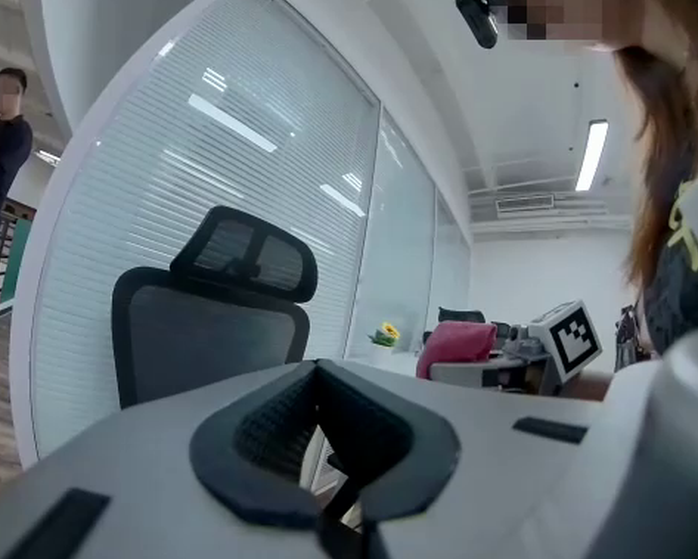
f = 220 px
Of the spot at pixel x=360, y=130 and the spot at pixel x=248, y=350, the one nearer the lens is the spot at pixel x=248, y=350.
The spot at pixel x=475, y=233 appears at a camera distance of 3.902 meters.
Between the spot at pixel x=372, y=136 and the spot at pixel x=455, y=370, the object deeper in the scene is the spot at pixel x=372, y=136.
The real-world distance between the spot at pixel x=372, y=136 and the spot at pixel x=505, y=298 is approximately 3.586 meters.
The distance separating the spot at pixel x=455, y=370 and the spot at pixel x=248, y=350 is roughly 0.498 meters.
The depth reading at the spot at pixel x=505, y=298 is 3.488 meters.
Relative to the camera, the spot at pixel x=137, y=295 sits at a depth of 0.328 meters.
